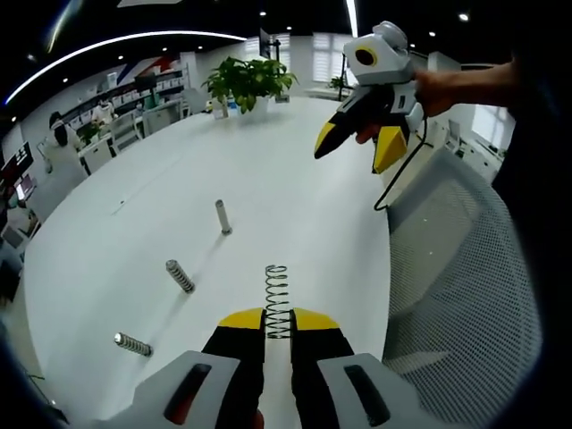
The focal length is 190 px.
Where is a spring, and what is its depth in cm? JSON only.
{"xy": [278, 295], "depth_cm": 21.1}
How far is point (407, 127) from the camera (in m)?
0.13
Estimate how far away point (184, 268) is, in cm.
23.5
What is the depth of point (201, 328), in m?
0.18
